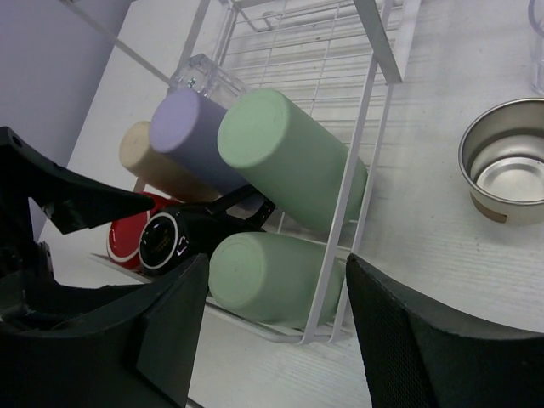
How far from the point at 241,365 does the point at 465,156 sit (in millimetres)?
304

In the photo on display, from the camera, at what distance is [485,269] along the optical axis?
0.911 feet

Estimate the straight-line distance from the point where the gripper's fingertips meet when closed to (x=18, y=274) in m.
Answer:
0.121

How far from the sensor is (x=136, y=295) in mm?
93

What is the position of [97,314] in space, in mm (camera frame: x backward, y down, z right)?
(-77, 24, -42)

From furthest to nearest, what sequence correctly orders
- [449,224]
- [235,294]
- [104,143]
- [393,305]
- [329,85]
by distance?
[104,143], [329,85], [449,224], [235,294], [393,305]

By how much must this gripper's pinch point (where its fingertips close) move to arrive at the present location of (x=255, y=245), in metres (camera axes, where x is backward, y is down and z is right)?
(-0.072, 0.006, -0.014)

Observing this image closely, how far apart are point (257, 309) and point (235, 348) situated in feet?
0.617

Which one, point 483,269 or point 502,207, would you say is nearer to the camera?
point 502,207

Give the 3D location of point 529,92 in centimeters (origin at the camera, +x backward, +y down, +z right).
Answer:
(-30.0, -10.6, 22.8)

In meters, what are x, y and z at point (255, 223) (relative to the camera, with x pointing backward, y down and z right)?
(-0.330, 0.014, -0.023)

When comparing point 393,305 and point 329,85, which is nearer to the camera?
point 393,305

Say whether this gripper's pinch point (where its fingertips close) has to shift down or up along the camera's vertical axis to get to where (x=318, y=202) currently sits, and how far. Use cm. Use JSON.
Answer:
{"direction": "up", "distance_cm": 2.3}

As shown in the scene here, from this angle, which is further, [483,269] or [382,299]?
[483,269]

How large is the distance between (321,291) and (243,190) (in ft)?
0.389

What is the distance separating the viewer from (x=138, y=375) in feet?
0.239

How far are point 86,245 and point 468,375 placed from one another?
2.213 feet

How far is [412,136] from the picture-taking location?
0.347 m

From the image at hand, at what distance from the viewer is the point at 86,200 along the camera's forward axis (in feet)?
0.859

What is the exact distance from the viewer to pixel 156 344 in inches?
3.28

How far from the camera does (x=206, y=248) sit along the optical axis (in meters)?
0.266

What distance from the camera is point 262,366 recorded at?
0.355 metres

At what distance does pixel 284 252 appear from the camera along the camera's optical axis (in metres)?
0.229

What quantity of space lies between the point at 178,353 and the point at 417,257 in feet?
0.858

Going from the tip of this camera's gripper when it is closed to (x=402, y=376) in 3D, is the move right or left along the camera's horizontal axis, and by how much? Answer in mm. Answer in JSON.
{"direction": "right", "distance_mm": 30}

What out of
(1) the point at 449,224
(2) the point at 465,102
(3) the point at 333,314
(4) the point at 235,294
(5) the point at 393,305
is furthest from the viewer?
(2) the point at 465,102

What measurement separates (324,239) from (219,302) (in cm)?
16.5
